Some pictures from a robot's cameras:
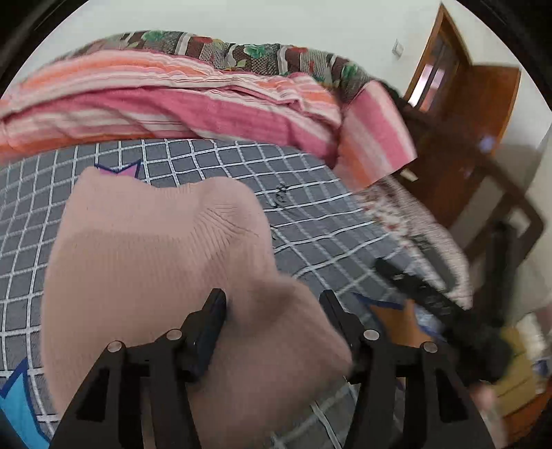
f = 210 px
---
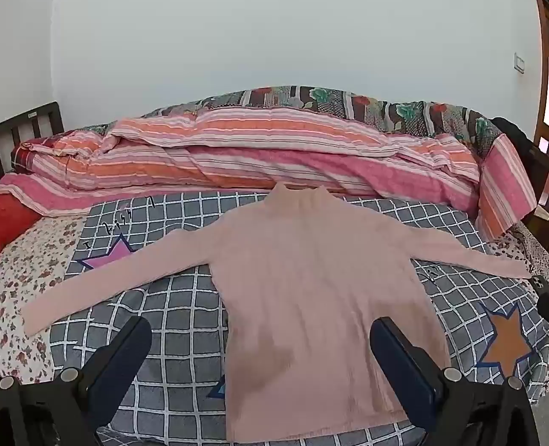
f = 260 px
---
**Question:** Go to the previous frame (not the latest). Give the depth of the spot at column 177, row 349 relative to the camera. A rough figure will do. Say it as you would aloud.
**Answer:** three inches

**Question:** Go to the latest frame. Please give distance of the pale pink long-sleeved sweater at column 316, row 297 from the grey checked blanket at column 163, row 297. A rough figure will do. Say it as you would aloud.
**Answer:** nine inches

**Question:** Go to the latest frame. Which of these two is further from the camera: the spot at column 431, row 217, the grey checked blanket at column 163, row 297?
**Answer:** the spot at column 431, row 217

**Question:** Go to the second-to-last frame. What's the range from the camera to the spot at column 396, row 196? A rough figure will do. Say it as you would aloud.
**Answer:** twenty inches

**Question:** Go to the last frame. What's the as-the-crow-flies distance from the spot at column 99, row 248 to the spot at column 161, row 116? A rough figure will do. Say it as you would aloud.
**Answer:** eighteen inches

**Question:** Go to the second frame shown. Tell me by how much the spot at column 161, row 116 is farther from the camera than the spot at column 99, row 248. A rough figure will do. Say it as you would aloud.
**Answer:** nine inches

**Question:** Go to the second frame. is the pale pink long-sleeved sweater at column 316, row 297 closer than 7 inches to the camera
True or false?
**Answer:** false

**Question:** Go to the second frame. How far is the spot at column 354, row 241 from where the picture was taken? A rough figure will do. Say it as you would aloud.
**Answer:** twenty inches

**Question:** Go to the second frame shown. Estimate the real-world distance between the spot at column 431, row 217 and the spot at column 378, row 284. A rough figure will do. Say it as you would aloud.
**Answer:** thirteen inches

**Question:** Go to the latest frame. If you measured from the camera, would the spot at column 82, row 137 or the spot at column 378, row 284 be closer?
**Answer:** the spot at column 378, row 284

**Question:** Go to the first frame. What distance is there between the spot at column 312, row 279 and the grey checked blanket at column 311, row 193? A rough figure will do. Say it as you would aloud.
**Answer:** eight inches

